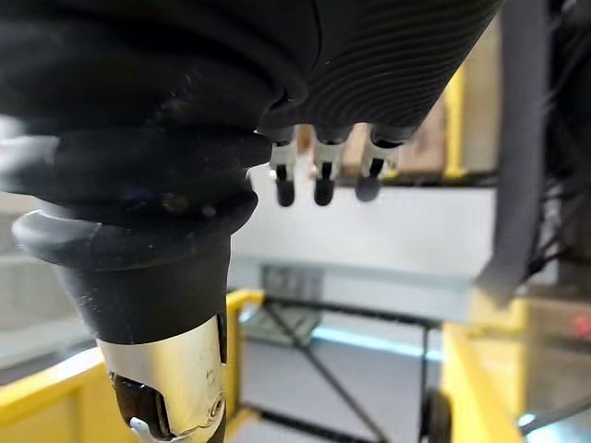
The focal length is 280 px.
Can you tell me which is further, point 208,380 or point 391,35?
point 208,380

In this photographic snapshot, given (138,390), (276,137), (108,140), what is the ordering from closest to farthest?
(108,140)
(138,390)
(276,137)

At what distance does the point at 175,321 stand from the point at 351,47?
0.231 ft

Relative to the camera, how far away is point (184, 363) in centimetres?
7.2

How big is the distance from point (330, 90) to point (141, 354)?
0.256ft

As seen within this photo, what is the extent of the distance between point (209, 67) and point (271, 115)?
0.137 feet

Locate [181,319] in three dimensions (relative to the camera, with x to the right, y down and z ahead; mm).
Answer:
(-26, 20, 67)

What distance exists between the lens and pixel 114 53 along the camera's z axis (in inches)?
1.48

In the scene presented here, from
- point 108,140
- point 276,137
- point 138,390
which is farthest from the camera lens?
point 276,137

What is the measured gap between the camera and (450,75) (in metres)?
0.071

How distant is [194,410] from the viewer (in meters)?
0.077

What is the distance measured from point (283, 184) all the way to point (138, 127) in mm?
124

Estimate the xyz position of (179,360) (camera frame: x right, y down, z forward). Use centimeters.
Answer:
(-2.8, 3.2, 7.1)

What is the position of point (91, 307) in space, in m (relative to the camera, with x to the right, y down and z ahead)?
(-0.042, 0.016, 0.059)

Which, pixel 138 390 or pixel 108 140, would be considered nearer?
pixel 108 140

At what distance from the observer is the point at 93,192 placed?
45 mm

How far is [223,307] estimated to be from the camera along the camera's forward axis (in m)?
0.078

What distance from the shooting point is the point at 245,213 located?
6.5cm

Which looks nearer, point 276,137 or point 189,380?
point 189,380

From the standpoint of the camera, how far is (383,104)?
78mm

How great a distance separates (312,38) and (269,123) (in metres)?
0.045

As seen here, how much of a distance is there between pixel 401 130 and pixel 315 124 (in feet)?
0.100

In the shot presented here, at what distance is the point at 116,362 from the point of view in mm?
67
